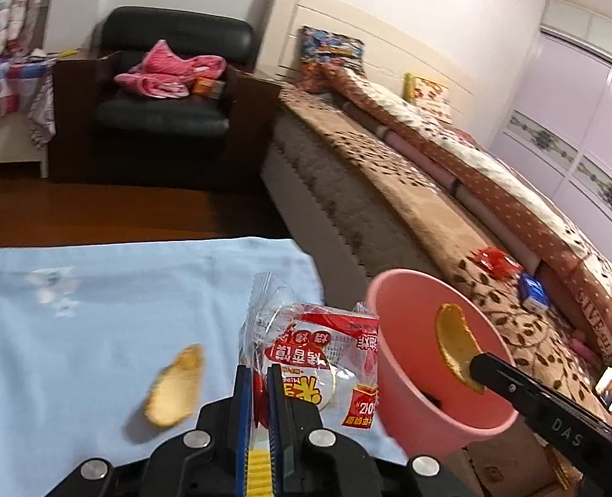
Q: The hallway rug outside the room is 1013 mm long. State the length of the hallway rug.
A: The hallway rug is 1013 mm long.
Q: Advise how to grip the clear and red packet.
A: Pinch it gently by an edge.
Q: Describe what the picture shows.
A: A gripper is at a clear and red snack packet above a light-blue cloth, with a pink bin, a bed and a black armchair in the room around it.
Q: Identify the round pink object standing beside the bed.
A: It is a pink plastic bin.
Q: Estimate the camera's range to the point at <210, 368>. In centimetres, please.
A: 23.9
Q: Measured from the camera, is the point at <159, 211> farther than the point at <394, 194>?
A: Yep.
